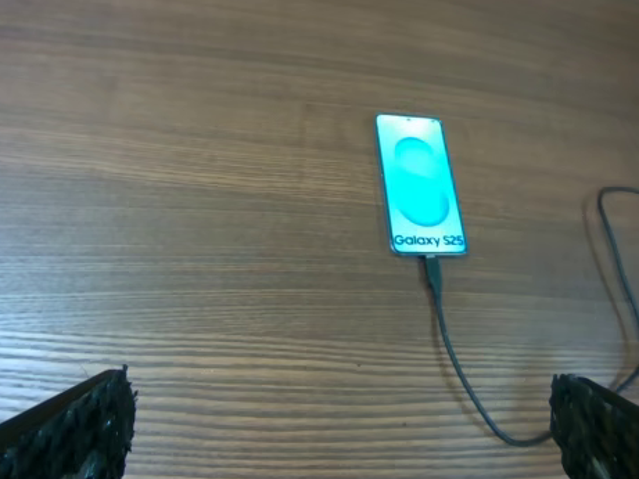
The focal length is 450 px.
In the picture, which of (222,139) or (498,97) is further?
(498,97)

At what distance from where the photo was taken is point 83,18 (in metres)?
0.421

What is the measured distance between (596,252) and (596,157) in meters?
0.123

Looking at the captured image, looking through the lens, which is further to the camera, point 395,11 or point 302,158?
point 395,11

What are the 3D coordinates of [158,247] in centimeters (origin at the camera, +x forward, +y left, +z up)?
(34.5, 12.0, -0.6)

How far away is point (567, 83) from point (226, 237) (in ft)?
1.460

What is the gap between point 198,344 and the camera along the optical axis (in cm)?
32.2

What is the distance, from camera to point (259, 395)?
315 millimetres

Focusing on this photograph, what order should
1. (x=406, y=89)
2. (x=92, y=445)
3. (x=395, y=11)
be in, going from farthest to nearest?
(x=395, y=11) > (x=406, y=89) > (x=92, y=445)

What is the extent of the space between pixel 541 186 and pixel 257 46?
1.043 ft

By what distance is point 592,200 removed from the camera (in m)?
0.448

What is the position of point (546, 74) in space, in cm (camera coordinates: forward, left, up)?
(51.8, -27.3, 19.9)

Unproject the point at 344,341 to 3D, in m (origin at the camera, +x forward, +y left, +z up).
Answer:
(0.341, -0.019, -0.077)

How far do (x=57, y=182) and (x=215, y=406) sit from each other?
0.678 ft

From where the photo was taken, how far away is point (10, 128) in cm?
36.3

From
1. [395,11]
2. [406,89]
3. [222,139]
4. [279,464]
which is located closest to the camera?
[279,464]

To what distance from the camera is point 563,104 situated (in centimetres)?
50.0

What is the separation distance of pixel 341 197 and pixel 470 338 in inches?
6.33

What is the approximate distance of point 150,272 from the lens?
1.104 feet

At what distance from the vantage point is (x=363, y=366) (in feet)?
1.103

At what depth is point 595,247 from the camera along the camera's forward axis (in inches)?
16.66

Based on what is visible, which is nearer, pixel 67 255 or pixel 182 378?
pixel 182 378

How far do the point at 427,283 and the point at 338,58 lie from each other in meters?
0.250
